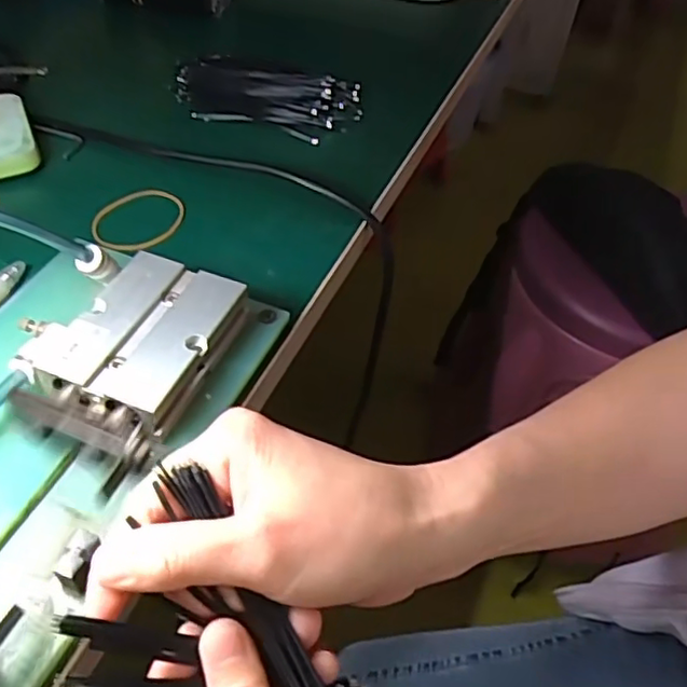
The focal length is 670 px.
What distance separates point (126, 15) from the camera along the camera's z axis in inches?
21.17

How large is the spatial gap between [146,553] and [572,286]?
0.585 m

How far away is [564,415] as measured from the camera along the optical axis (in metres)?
0.270

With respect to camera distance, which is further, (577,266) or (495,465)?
(577,266)

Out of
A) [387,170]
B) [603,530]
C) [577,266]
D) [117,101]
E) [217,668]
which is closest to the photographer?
[217,668]

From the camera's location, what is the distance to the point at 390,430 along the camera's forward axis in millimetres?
1096

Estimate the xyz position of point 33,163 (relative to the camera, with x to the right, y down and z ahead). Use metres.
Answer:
(-0.175, -0.102, 0.373)

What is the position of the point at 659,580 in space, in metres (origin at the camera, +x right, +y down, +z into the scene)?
(0.172, 0.129, 0.375)

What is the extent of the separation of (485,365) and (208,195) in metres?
0.761

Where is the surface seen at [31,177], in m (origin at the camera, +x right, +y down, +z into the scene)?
(-0.180, -0.096, 0.382)

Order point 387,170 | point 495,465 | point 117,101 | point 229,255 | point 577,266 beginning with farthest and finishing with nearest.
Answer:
point 577,266, point 117,101, point 387,170, point 229,255, point 495,465

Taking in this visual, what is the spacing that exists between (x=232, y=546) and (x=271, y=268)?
0.176 m

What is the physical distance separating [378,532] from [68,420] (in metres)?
0.117

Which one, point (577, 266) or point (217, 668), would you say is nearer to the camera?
point (217, 668)

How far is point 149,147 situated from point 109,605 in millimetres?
282

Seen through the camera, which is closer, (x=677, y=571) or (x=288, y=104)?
(x=677, y=571)

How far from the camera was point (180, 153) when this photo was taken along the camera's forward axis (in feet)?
1.278

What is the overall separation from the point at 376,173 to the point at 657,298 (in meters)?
0.410

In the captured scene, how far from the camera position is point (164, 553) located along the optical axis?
0.198 metres

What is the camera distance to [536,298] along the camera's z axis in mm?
720

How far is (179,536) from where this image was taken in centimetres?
20.2

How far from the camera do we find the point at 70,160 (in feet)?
1.289

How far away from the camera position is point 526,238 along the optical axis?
0.723 meters
